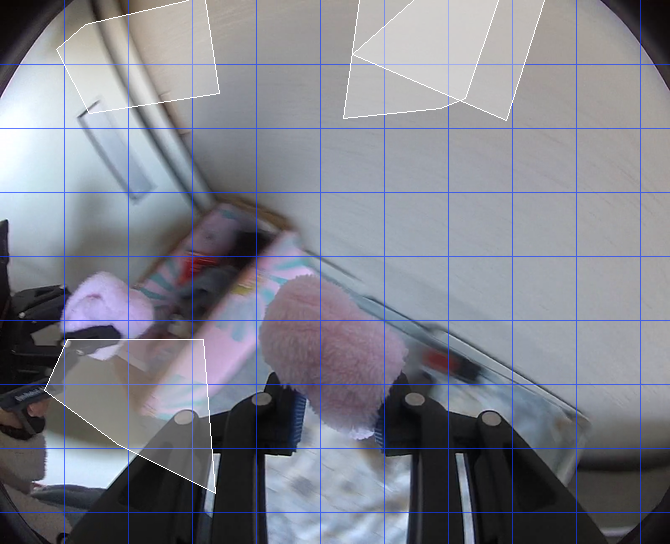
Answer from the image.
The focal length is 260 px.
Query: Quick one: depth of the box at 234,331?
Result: 29.6 cm
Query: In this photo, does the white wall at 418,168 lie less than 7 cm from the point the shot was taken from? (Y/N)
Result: N
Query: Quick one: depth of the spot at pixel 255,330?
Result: 32.9 cm
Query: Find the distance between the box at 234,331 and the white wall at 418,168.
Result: 26.7 cm
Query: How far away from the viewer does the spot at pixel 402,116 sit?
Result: 12.2 cm
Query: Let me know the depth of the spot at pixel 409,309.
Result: 29.6 cm
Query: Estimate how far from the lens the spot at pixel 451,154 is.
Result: 12.2 cm
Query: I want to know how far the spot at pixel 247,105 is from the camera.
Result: 19.1 cm
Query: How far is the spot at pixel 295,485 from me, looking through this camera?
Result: 23.5 cm
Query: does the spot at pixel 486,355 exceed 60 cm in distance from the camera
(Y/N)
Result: N
